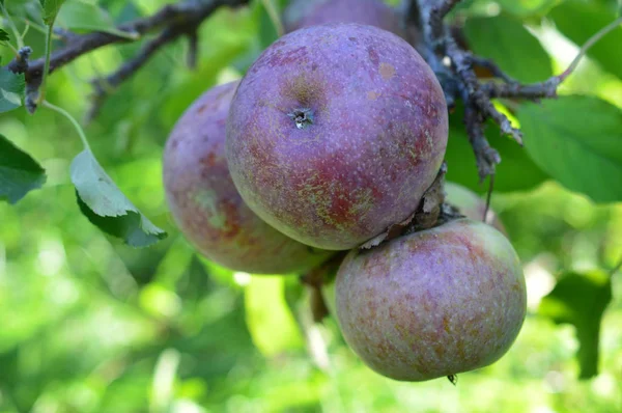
Which has the larger depth value, the green stem at column 47, row 63 or the green leaf at column 581, row 312?
I'd go with the green leaf.
From where the camera stands, is the spot at pixel column 463, row 339 or the spot at pixel column 272, row 348 closer?
The spot at pixel column 463, row 339 is closer.
the depth at the large purple apple at column 337, row 134?
I'd estimate 26.4 centimetres.
